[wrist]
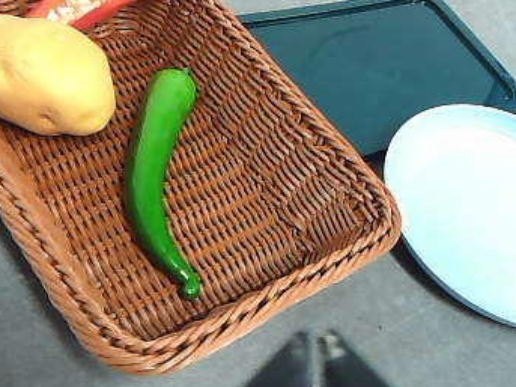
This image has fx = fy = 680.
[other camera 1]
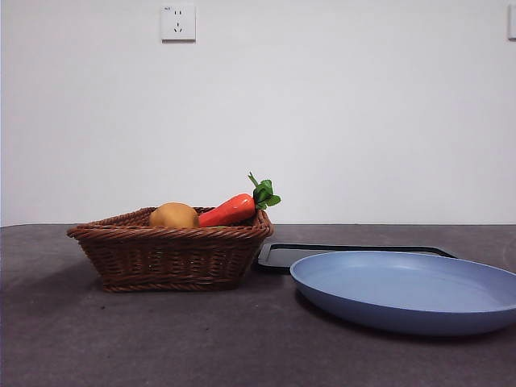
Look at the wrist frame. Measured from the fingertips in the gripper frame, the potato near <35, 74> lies 15.4 cm left, 1.2 cm up and 26.4 cm forward.
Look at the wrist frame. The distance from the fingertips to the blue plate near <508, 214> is 41.3 cm.
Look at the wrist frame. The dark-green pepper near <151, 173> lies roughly 29.1 cm from the fingertips.
